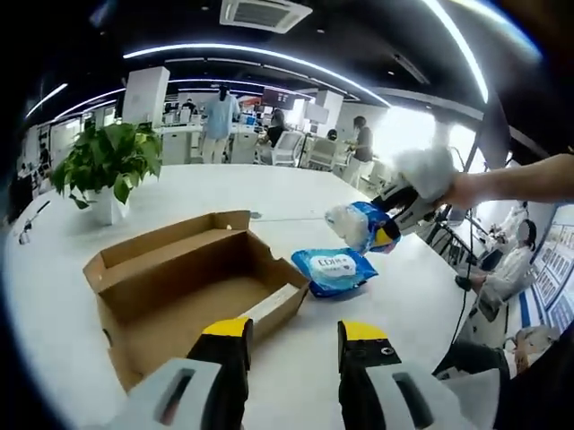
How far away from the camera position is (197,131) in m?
2.44

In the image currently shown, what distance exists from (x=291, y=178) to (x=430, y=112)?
4.59 meters

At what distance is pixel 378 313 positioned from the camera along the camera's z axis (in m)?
0.35

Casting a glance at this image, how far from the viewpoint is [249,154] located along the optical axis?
2.79 m

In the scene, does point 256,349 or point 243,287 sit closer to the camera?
point 256,349

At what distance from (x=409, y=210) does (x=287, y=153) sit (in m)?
2.60

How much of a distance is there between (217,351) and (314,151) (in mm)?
3286

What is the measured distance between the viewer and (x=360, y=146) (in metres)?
2.76

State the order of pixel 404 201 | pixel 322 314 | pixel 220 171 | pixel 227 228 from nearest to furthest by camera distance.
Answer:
pixel 404 201
pixel 322 314
pixel 227 228
pixel 220 171

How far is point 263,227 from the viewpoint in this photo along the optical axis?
522 mm

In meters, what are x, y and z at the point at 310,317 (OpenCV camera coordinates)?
(0.027, 0.152, 0.317)

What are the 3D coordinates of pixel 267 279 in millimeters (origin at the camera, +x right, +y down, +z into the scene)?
(-52, 86, 338)

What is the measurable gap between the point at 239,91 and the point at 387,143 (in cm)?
479.9

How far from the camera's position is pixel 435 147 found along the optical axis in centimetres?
16.8

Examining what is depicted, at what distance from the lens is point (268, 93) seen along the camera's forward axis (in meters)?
2.41

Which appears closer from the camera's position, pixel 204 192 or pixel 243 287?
pixel 243 287

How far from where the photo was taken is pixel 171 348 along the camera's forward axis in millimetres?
197

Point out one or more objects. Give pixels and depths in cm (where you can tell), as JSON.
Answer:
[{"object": "open brown cardboard shoe box", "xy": [179, 287], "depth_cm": 26.9}, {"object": "soft blue-and-white plastic pack", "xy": [359, 224], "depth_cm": 27.0}, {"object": "table", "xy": [296, 193], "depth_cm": 78.6}, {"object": "potted green plant", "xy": [97, 163]}]
